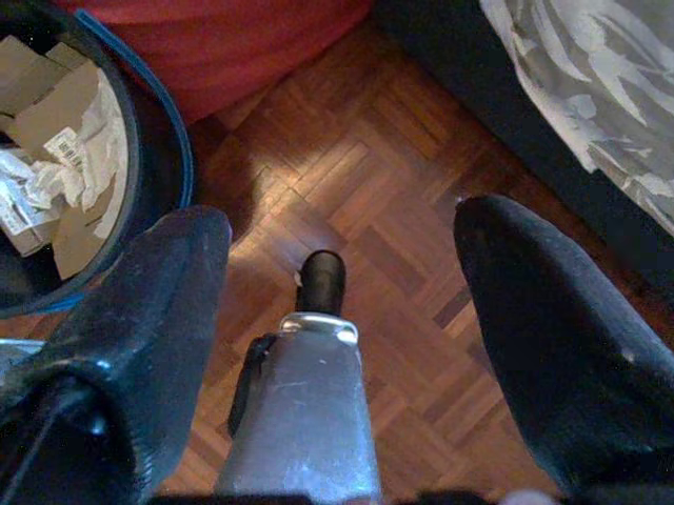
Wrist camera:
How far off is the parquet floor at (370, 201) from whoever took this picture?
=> About 646 mm.
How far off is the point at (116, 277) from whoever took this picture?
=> About 65 mm.
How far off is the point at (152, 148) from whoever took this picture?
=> About 392 mm.
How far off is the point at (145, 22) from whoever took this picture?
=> About 397 mm.
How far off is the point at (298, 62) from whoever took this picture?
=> About 576 mm.
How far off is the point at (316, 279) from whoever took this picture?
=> About 623 mm.
